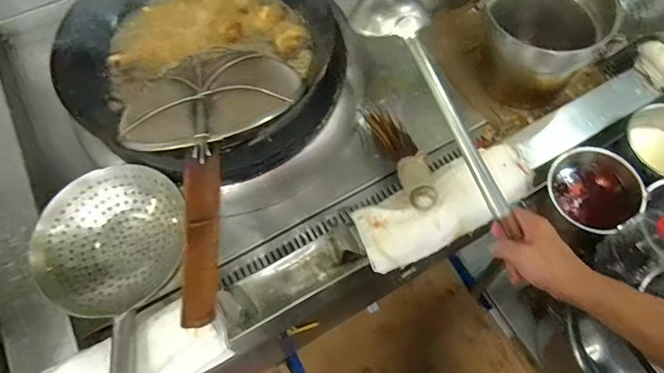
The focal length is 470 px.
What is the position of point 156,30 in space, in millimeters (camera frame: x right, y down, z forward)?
(-313, -287, 906)

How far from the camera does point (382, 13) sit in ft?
2.48

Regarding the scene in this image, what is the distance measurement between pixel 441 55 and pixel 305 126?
37.7 cm

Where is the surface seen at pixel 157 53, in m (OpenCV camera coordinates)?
(-0.304, -0.239, 0.887)

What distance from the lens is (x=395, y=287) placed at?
1.62 metres

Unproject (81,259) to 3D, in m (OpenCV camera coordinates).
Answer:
(-0.401, 0.116, 0.859)

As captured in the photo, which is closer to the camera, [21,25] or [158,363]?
[158,363]

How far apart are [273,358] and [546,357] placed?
0.81m

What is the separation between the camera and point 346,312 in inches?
63.48

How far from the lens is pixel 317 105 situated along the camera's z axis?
0.87m

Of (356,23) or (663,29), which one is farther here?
(663,29)

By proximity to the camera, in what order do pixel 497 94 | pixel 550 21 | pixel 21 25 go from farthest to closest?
pixel 21 25 → pixel 497 94 → pixel 550 21

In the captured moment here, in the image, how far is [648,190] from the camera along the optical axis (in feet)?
2.46

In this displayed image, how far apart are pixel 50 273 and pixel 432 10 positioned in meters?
0.90

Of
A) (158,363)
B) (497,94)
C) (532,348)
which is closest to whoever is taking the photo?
(158,363)

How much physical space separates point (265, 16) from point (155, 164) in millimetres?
328

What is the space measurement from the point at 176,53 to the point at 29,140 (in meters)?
0.36

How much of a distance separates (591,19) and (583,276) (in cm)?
54.9

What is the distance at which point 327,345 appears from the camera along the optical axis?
1.59 metres

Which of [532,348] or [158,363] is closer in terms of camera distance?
[158,363]

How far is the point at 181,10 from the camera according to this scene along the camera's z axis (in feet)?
3.02

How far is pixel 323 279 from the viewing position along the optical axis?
0.81 metres

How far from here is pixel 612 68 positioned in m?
1.04
